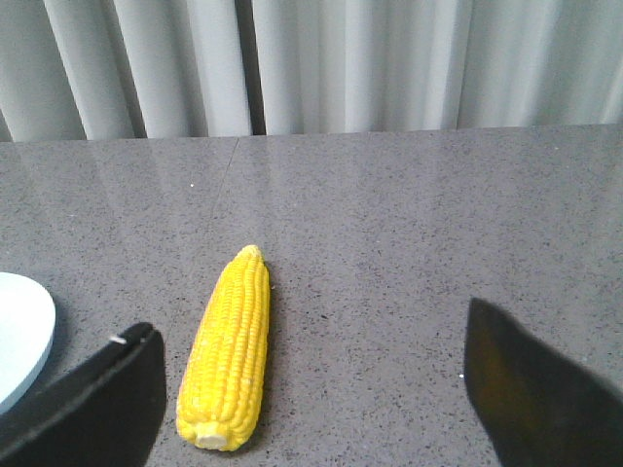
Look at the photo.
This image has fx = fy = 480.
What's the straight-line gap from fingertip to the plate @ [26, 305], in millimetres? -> 367 mm
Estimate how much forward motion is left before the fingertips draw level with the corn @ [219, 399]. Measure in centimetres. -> 12.8 cm
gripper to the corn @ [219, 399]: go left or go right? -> left
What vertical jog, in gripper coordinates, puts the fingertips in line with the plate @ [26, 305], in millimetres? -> 133 mm down
